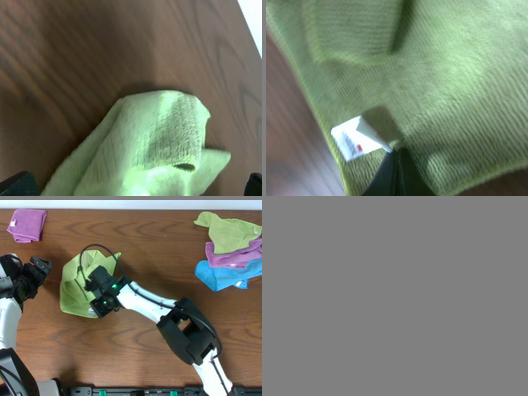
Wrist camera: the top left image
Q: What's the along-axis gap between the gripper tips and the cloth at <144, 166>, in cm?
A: About 11.0 cm.
